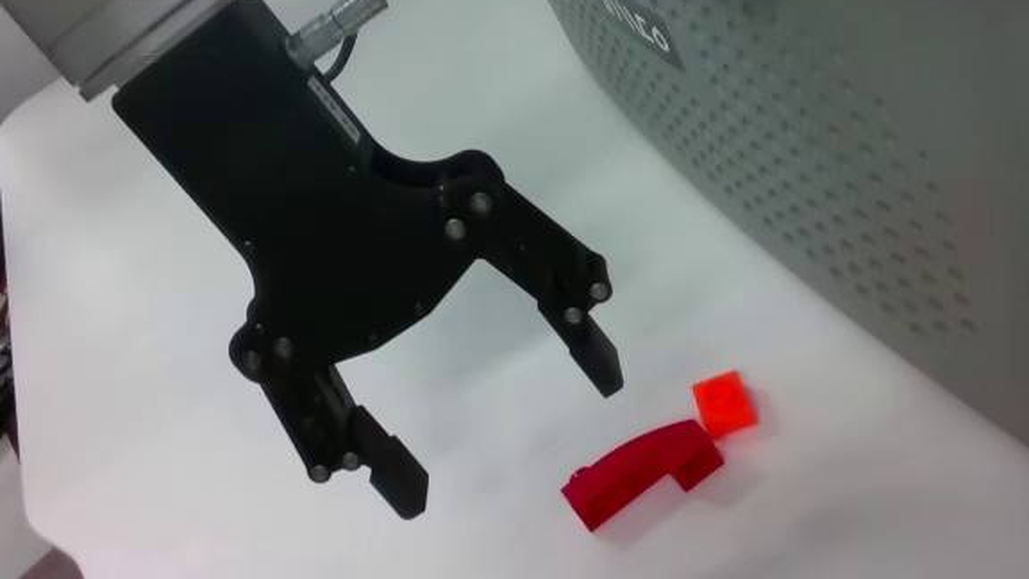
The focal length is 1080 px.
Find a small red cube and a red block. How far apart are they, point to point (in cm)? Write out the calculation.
Small red cube: pixel (724, 402), depth ≈ 34.1 cm
Red block: pixel (642, 474), depth ≈ 33.8 cm
Difference in the image plane ≈ 3.4 cm
Depth difference = 34.1 - 33.8 = 0.3 cm
Distance = sqrt(difference in the image plane^2 + depth difference^2) = sqrt(3.4^2 + 0.3^2) = 3.4 cm
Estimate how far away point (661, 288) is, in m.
0.391
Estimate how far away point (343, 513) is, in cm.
38.6
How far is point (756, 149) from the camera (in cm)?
31.1
